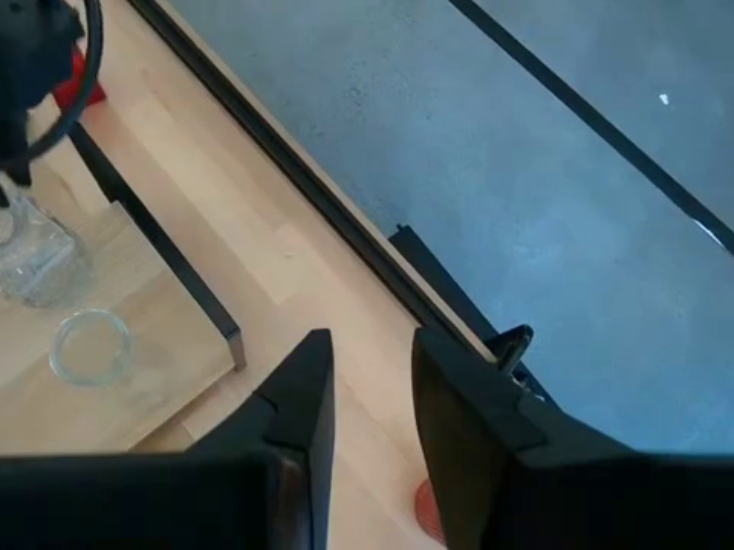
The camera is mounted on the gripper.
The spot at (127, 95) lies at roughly 54 cm from the camera.
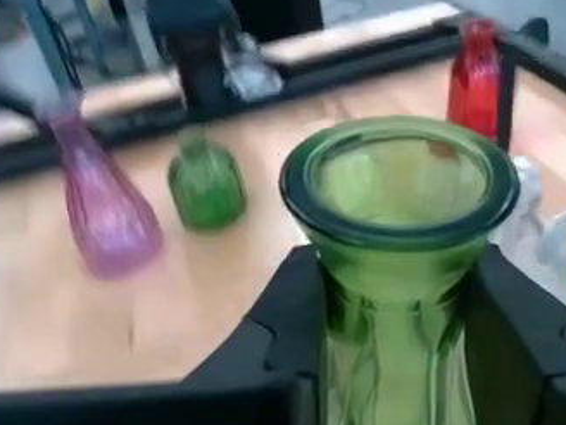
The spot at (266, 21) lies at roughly 294 cm from the camera.
